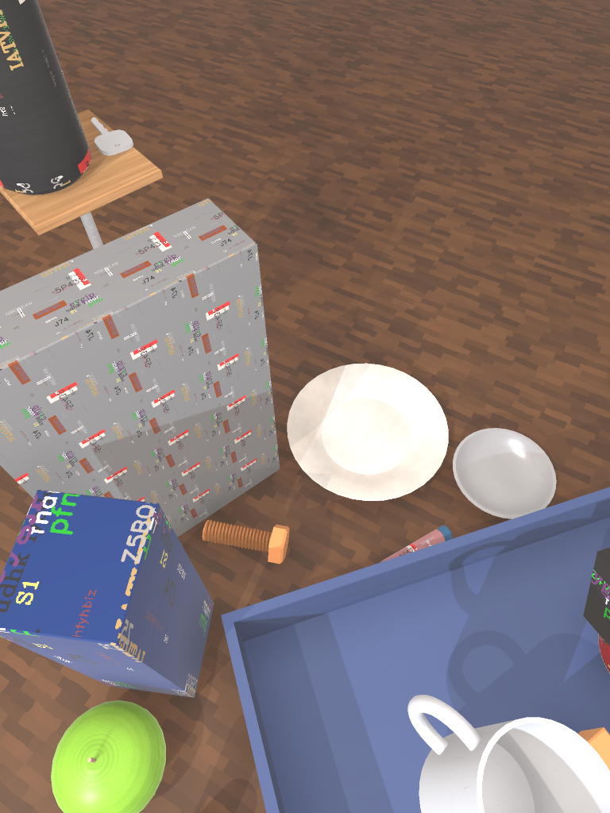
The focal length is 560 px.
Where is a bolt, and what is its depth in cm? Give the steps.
Pixel: (249, 538)
Opposite edges: (202, 530), (287, 545)
Size in pixels = sqrt((287 - 202)**2 + (545 - 530)**2) = 86 px
Real size ~ 8.0 cm
Distance from the camera = focal length * real size / size in pixels = 560 * 8.0 / 86 = 52.1 cm
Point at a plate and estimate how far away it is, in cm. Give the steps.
Pixel: (368, 432)
Opposite edges: (287, 432), (448, 432)
Size in pixels = 448 - 287 = 161 px
Real size ~ 16.4 cm
Distance from the camera = focal length * real size / size in pixels = 560 * 16.4 / 161 = 57.0 cm
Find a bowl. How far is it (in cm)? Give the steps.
Pixel: (503, 472)
Opposite edges: (459, 486), (547, 457)
Size in pixels = sqrt((547 - 459)**2 + (486 - 457)**2) = 93 px
Real size ~ 9.4 cm
Distance from the camera = focal length * real size / size in pixels = 560 * 9.4 / 93 = 56.6 cm
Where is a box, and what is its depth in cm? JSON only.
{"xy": [106, 593], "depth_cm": 28.6}
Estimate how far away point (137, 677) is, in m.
0.38
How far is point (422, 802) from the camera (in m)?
0.36
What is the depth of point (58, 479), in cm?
36.2
